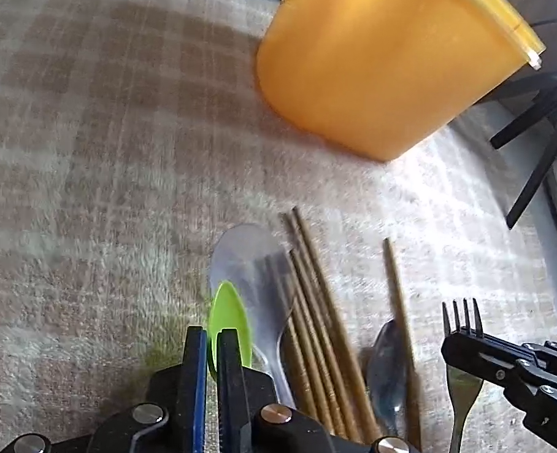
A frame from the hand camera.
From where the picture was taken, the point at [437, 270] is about 243 millimetres away.
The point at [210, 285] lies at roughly 154 millimetres from the camera.
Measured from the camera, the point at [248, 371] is 96 millimetres away.
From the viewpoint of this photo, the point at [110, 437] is 61 millimetres away.
